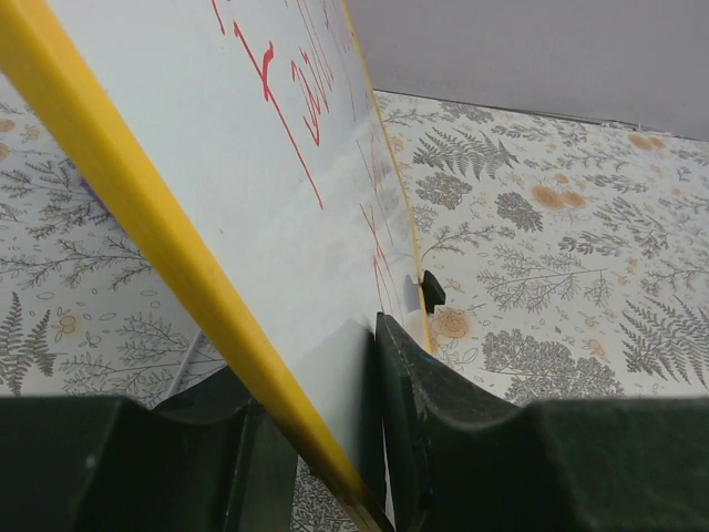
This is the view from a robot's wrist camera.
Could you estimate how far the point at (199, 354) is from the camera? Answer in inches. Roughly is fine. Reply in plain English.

Along the camera's viewing axis, the point at (199, 354) is 12 in out.

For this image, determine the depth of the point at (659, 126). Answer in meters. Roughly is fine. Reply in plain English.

From where the picture was taken, the point at (659, 126) is about 0.75 m away.

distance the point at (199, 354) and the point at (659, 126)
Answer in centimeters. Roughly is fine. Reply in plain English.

The direct distance between the point at (199, 354) and the point at (659, 126) works out to 85 cm.

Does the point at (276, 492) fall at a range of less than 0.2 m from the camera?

Yes.

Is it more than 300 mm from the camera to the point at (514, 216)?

Yes.

